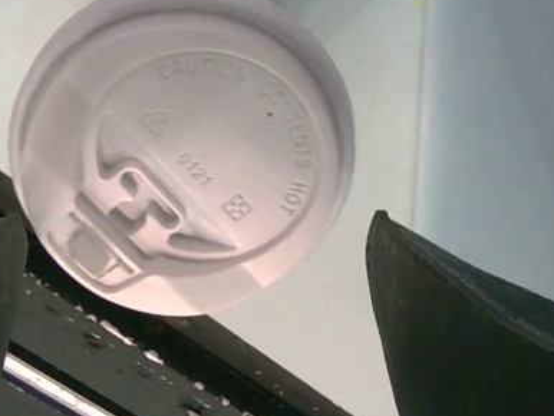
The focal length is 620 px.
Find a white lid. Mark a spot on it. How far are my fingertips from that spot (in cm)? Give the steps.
Where the fingertips would meet: pixel (193, 232), depth ~ 14.9 cm
White lid: pixel (184, 139), depth ~ 14.9 cm
Ahead = object depth - fingertip depth = 14.9 - 14.9 = 0.0 cm
Right of the fingertips ~ -0.2 cm
Down from the fingertips ~ -2.2 cm
Straight-line distance = sqrt(ahead**2 + right**2 + down**2) = sqrt(0.0**2 + (-0.2)**2 + (-2.2)**2) = 2.2 cm
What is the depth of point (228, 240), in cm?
16.1
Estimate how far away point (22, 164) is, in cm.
15.2
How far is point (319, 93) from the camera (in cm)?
14.6
